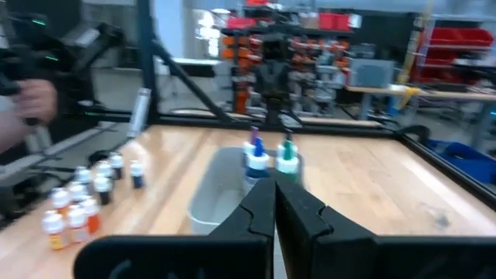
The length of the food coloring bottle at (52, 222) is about 1.9 inches.
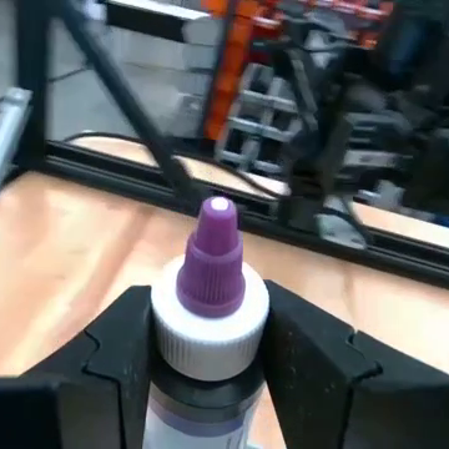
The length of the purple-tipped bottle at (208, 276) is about 1.0 inches.
